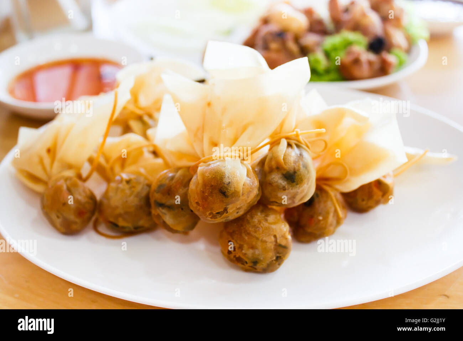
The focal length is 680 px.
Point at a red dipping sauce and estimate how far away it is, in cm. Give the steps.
Location: (64, 80)
Opposite edges: (8, 89), (121, 67)
Size in the image = √((121 − 8)² + (89 − 67)²) = 115 px
True size ≈ 8.0 cm
Depth = focal length × true size / size in the image = 680 × 8.0 / 115 = 47.3 cm
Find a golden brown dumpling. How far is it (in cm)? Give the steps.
Location: (223, 190)
Opposite edges: (189, 203), (256, 176)
Size in the image = √((256 − 189)² + (203 − 176)²) = 72 px
True size ≈ 3.3 cm
Depth = focal length × true size / size in the image = 680 × 3.3 / 72 = 31.2 cm
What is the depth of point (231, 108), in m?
0.324
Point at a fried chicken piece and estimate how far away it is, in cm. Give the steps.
Location: (365, 64)
Opposite edges: (339, 65), (396, 63)
Size in the image = √((396 − 339)² + (65 − 63)²) = 57 px
True size ≈ 4.0 cm
Depth = focal length × true size / size in the image = 680 × 4.0 / 57 = 47.7 cm
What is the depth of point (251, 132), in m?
0.327
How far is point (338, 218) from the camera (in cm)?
34.0
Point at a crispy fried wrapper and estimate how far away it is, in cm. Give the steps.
Location: (231, 123)
Opposite edges: (206, 220), (251, 49)
Size in the image = √((251 − 206)² + (220 − 49)²) = 177 px
True size ≈ 8.3 cm
Depth = focal length × true size / size in the image = 680 × 8.3 / 177 = 31.9 cm
